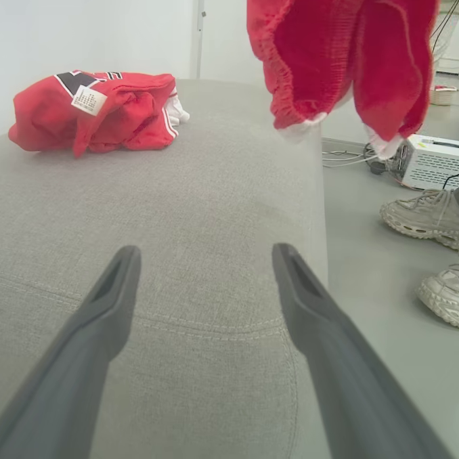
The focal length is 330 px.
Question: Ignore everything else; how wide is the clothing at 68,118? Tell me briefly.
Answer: Around 96mm, I'd say.

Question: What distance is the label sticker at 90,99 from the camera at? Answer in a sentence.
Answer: Its depth is about 368mm.

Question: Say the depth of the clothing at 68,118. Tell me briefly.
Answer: About 372mm from the camera.

